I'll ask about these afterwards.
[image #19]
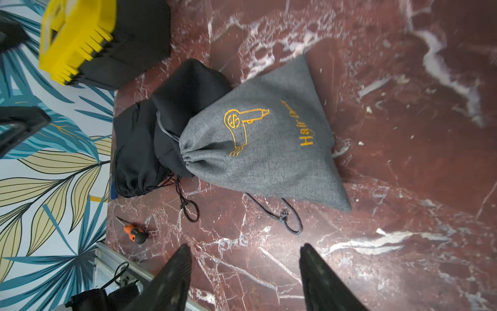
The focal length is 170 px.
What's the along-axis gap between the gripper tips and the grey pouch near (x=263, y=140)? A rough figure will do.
0.13 metres ahead.
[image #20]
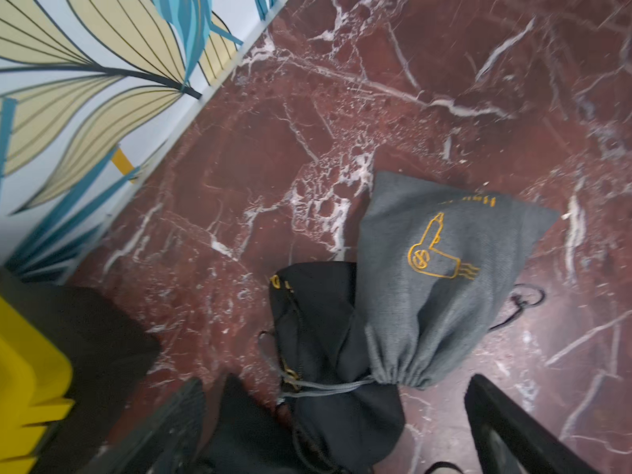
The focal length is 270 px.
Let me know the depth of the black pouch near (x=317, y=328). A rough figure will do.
0.23 metres from the camera.
